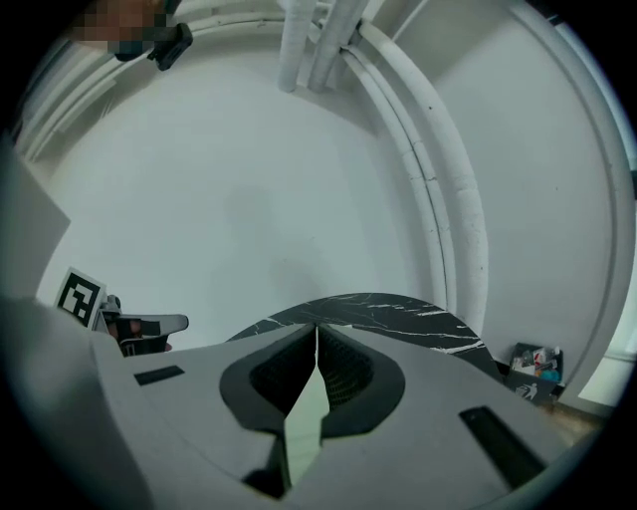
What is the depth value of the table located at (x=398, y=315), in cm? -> 37.7cm from the camera.
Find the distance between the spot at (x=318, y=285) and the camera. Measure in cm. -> 72.0cm from the camera.
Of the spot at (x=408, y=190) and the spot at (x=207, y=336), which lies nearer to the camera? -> Should be the spot at (x=207, y=336).
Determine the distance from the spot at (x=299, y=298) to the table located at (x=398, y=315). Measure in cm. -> approx 45.1cm
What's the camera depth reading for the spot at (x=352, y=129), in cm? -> 76.7cm.
